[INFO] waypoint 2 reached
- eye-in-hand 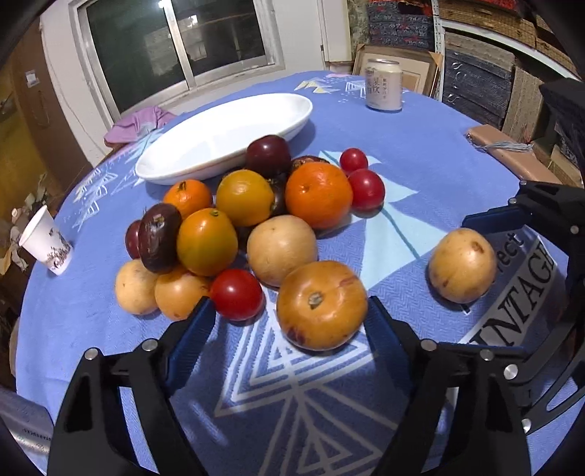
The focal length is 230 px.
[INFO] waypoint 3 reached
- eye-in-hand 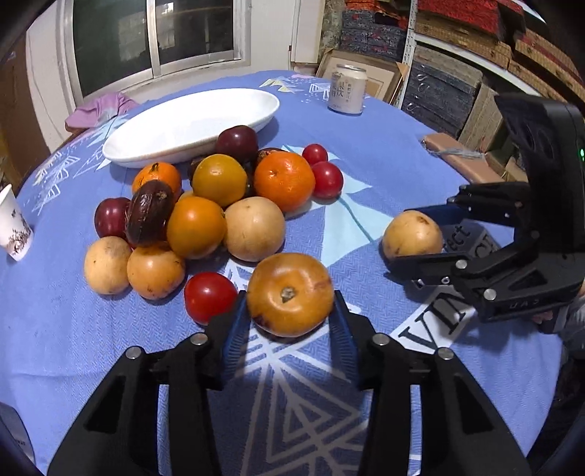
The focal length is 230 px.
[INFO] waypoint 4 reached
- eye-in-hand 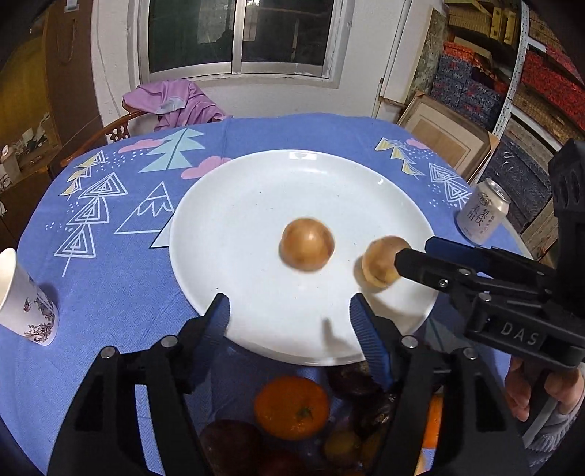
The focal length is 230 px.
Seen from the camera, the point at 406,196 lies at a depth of 240 mm.
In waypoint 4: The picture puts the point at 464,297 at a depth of 84 mm.
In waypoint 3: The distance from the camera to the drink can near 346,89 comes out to 308 mm.
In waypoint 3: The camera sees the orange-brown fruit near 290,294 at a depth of 100 mm.
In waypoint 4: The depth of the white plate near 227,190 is 236 mm.
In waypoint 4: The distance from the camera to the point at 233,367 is 141 mm.
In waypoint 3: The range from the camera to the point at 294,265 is 107 mm.
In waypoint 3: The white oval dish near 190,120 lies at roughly 300 mm from the camera.
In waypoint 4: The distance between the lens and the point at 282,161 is 273 mm.
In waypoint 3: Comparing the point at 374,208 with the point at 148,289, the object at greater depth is the point at 374,208.
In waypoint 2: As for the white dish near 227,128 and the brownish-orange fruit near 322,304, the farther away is the white dish.
